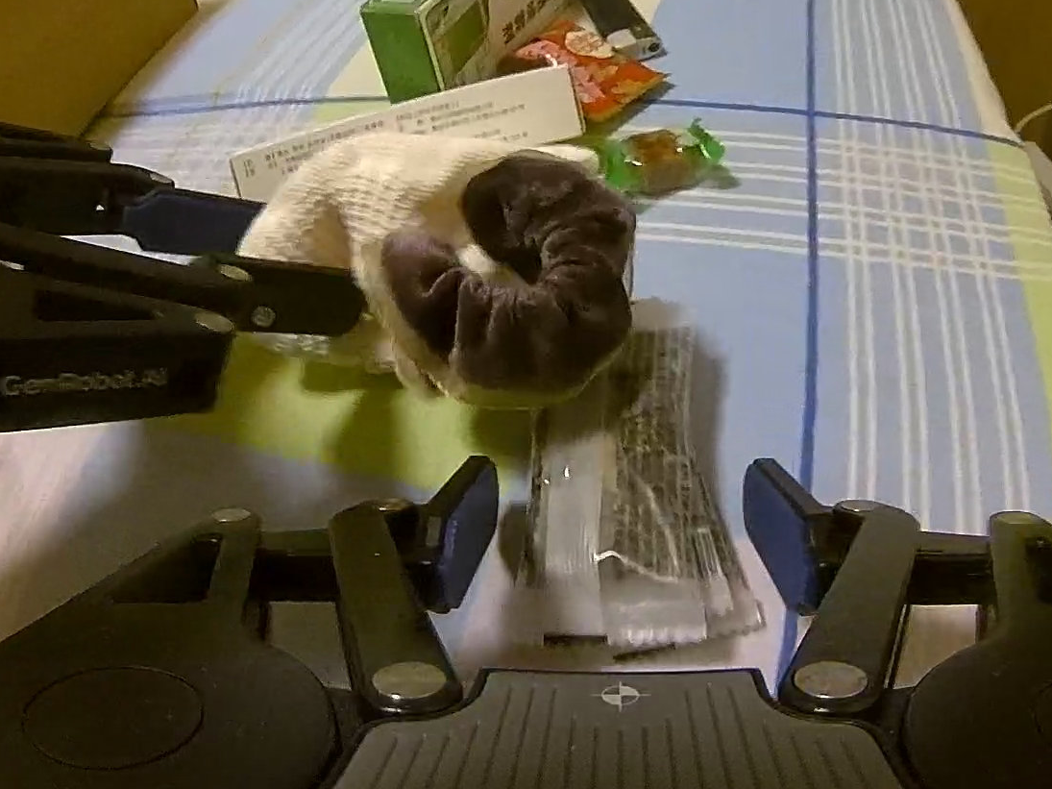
Input: What's the distance between the worktop at [891, 213] and the dark scrunchie at [516, 281] (inches)? A rough figure will do. Leave out the unit.
Output: 6
Input: How wide does the hand have to open to take the dark scrunchie (inches)? A rough figure will do. Leave out the unit.
Output: 2
Input: whats closer to the camera the worktop or the dark scrunchie
Output: dark scrunchie
